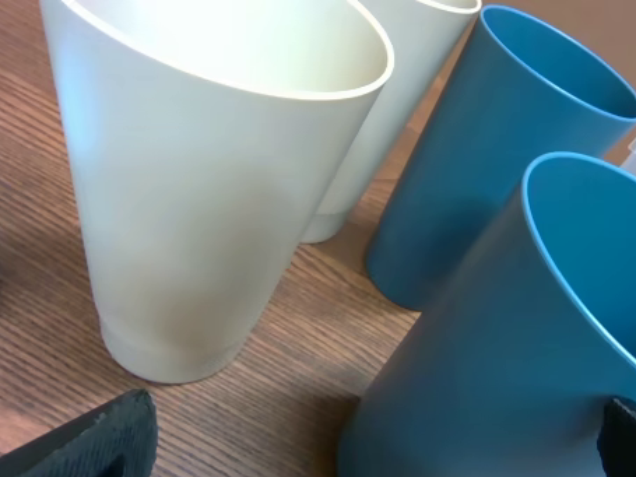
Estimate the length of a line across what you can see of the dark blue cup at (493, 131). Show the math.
Physical size ≈ 17.3 cm
Edges: (368, 257), (580, 45)
Apparent size = √((580 - 368)² + (257 - 45)²) = 300 px
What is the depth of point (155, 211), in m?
0.12
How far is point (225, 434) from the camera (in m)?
0.21
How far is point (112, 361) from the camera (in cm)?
20.6
